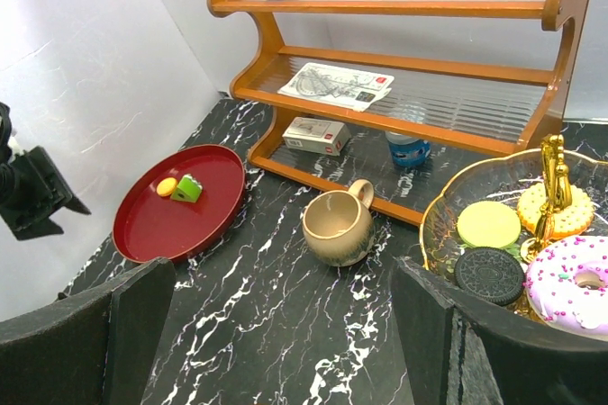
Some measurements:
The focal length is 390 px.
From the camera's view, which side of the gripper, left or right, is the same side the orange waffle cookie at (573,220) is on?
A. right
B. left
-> A. right
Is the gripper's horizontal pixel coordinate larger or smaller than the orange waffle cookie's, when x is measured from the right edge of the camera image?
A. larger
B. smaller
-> A. larger
